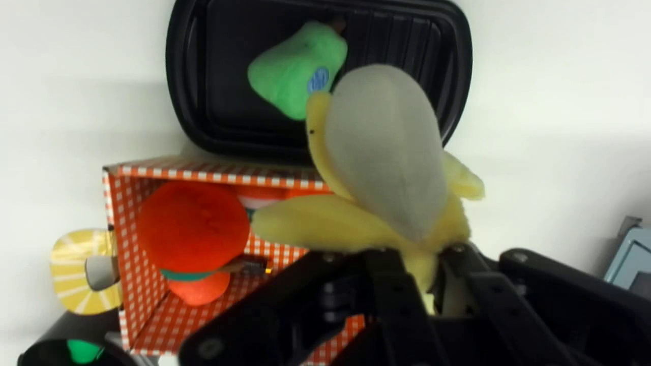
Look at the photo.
Q1. If you measured straight from the spot at pixel (410, 208) to the green pear plush at (292, 71) with a ruler, what would you get?
[A] 18.7 centimeters [B] 35.0 centimeters
A1. A

Q2. Need to know the nearer one: the green pear plush at (292, 71) or the spot at pixel (23, 134).
[A] the spot at pixel (23, 134) [B] the green pear plush at (292, 71)
A2. B

Q3. If you measured from the camera, would the spot at pixel (108, 163) or the spot at pixel (293, 221) be closer?
[A] the spot at pixel (293, 221) [B] the spot at pixel (108, 163)
A3. A

Q4. does the camera sit more than 20 centimeters from the red-and-white checkered carton box at (135, 299)
[A] Yes [B] No
A4. A

Q5. please estimate depth for the black tray at (224, 136)
[A] 59.1 centimeters [B] 33.9 centimeters
A5. B

